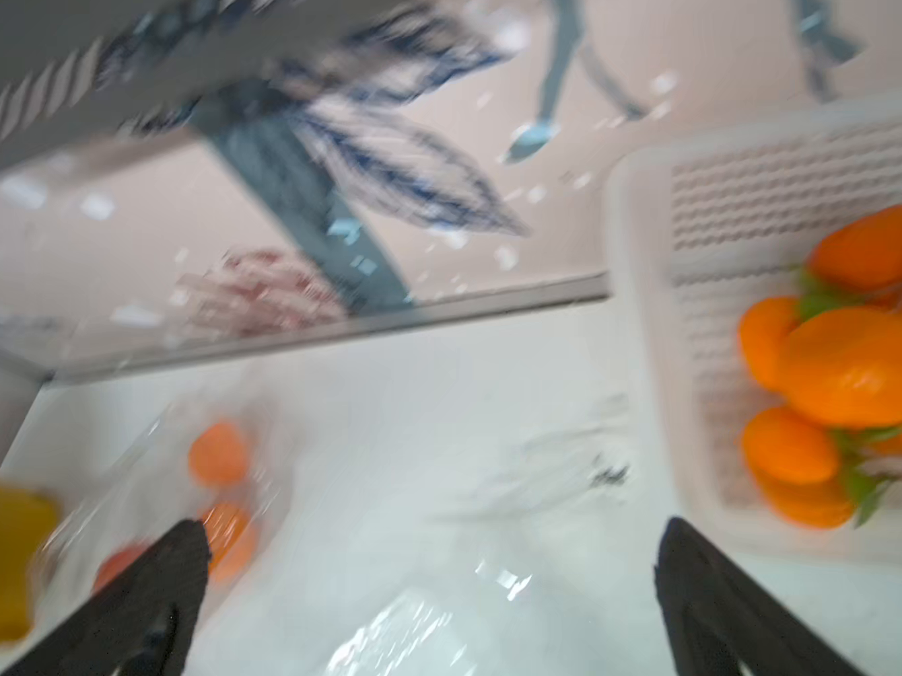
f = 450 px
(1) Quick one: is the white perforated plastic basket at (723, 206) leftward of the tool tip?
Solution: No.
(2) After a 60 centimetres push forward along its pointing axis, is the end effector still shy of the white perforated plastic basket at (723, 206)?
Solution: No.
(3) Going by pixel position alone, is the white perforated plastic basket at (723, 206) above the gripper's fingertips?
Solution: Yes.
